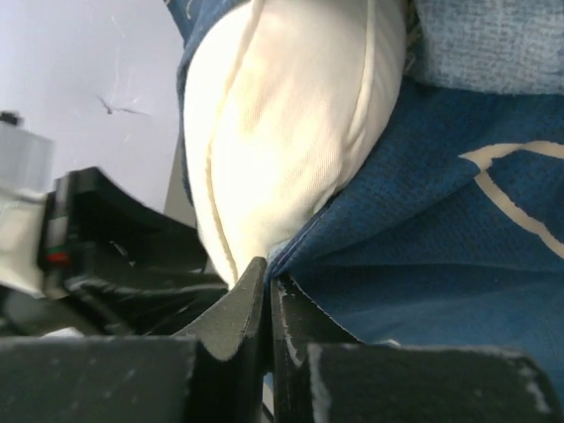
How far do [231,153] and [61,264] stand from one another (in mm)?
111

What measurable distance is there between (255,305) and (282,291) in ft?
0.039

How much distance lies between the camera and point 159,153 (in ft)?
2.576

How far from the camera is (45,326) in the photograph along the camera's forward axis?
20.7 cm

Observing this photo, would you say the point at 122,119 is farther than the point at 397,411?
Yes

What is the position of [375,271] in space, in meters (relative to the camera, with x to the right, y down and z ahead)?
(0.040, 0.026, 0.167)

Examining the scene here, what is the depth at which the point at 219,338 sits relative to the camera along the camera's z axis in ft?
0.243

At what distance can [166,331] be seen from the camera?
248mm

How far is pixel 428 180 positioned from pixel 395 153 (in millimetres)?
15

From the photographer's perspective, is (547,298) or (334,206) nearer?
(334,206)

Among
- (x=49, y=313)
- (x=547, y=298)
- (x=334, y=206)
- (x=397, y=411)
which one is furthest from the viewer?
(x=49, y=313)

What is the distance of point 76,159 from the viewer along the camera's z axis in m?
0.712

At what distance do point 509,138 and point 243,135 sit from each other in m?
0.100

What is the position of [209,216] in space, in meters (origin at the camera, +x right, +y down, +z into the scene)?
(-0.028, 0.002, 0.151)

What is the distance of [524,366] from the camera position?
0.034 meters

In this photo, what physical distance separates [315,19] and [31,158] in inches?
5.25

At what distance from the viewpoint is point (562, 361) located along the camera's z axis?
0.534ft

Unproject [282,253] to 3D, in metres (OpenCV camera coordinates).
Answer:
(0.000, 0.014, 0.130)

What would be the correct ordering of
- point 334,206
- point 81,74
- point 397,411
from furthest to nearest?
1. point 81,74
2. point 334,206
3. point 397,411

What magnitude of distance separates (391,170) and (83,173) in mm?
175

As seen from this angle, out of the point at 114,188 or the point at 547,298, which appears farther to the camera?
the point at 114,188

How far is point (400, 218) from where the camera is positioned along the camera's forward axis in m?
0.139

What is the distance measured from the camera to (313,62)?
0.435 ft
